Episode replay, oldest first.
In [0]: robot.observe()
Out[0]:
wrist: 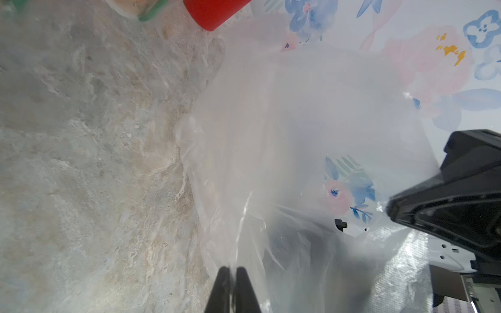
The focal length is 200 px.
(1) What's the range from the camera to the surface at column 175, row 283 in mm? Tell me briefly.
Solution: Roughly 261 millimetres.
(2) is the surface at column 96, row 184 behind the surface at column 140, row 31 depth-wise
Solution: No.
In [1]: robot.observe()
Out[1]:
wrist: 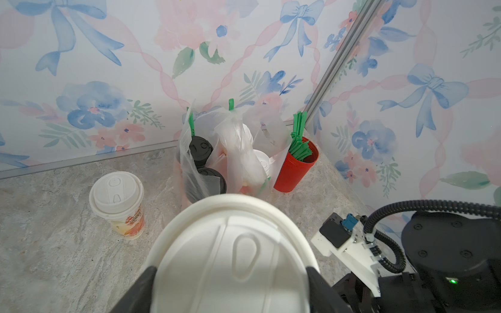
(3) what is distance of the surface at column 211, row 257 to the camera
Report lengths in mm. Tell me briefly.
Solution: Roughly 80 millimetres from the viewpoint.
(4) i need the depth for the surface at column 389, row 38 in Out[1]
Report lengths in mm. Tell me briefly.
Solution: It's about 659 millimetres away.
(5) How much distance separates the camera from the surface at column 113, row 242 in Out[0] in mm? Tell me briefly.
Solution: It's roughly 208 millimetres from the lens.
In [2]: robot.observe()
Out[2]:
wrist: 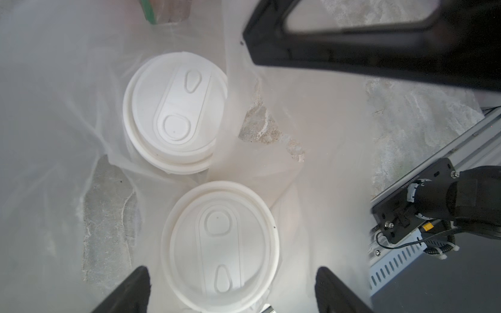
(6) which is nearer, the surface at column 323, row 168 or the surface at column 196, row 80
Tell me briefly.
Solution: The surface at column 196, row 80 is nearer the lens.
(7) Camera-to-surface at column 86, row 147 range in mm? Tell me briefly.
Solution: Its depth is about 278 millimetres.
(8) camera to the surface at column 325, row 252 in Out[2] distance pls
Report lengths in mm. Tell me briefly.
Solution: About 356 millimetres from the camera.
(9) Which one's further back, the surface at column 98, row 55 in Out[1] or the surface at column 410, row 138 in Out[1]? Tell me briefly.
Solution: The surface at column 410, row 138 in Out[1] is further.
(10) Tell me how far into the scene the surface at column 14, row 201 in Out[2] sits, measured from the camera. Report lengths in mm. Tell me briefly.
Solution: Maybe 249 millimetres.
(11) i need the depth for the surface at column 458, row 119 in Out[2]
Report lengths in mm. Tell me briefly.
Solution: It's 461 millimetres away.
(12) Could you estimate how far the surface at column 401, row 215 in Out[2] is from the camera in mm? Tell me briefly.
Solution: The depth is 391 millimetres.
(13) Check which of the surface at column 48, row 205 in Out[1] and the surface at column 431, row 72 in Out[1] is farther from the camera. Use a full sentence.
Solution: The more distant is the surface at column 431, row 72 in Out[1].
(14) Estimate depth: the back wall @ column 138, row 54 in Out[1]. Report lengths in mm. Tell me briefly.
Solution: 456 millimetres.
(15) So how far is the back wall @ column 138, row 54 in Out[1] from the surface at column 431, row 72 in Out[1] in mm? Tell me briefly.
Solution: About 763 millimetres apart.
